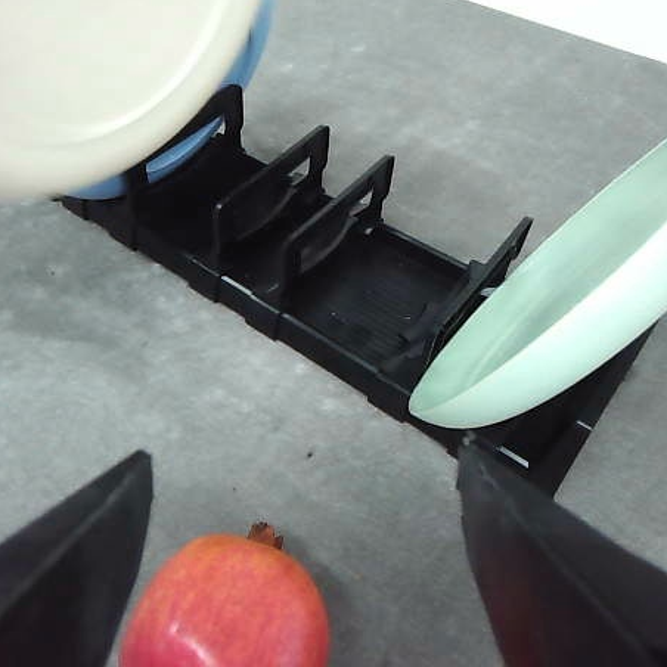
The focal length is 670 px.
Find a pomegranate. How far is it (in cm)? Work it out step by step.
Pixel: (226, 608)
Endpoints: (142, 593), (320, 593)
Span in the image = 320 − 142 = 178 px
Real span ≈ 6.8 cm
Distance from the camera = focal length × real span ÷ span in the image = 670 × 6.8 ÷ 178 = 25.6 cm
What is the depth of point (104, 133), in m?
0.277
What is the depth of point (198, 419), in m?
0.368
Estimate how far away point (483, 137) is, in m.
0.547
